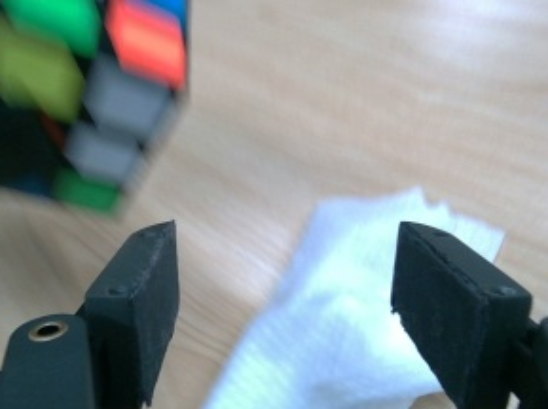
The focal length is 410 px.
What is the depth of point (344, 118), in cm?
22.5
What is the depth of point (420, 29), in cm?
26.3
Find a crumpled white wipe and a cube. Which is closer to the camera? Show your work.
Crumpled white wipe: at (336, 332), depth ≈ 15.4 cm
Cube: at (40, 86), depth ≈ 8.0 cm
Comparison: 8.0 < 15.4
Closer: cube
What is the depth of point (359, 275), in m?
0.166
